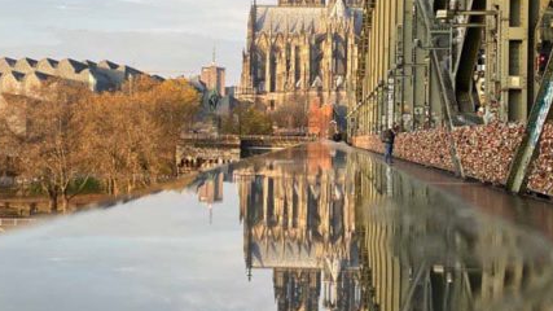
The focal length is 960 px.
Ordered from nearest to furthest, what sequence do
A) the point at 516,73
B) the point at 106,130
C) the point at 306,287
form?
the point at 306,287 → the point at 516,73 → the point at 106,130

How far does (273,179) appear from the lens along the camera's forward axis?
1842cm

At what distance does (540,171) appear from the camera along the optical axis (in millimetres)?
13625

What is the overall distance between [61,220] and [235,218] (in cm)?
184

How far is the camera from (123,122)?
5845 cm

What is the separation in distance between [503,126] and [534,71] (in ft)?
3.46

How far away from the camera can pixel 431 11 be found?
83.9 ft

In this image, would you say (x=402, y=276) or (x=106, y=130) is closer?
(x=402, y=276)

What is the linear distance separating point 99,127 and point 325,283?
55622 millimetres

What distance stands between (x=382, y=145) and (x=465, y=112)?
53.8ft

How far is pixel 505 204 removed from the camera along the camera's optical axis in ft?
41.8

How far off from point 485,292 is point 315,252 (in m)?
2.08

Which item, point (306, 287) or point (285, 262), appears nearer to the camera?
point (306, 287)

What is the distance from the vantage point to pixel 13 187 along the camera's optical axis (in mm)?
74102

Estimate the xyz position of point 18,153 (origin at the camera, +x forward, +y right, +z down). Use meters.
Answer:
(59.47, -16.11, -0.13)

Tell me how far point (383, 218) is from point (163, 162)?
51.3 meters

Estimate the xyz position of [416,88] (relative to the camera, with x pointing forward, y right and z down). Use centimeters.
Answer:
(3221, 469, -225)

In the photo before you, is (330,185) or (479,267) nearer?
(479,267)

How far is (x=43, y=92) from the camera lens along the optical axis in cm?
7090

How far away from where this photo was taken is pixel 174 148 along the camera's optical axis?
65773 mm

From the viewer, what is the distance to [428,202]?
12.8 metres

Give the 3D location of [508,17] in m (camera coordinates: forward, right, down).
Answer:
(16.13, 3.90, -2.33)

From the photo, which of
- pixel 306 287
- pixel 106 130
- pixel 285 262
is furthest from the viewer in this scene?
pixel 106 130
